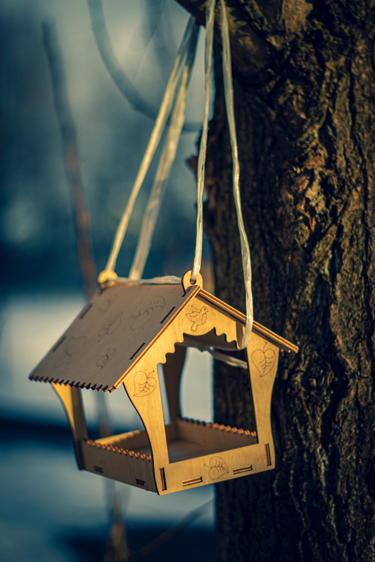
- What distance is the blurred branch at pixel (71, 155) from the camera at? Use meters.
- 1.231 metres
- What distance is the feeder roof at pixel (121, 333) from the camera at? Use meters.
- 0.720 metres
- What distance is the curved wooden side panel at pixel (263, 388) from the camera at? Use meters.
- 0.733 metres
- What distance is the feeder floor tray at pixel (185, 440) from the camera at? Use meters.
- 0.853 metres
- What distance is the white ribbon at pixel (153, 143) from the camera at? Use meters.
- 0.830 metres
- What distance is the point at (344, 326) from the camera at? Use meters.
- 0.765 metres
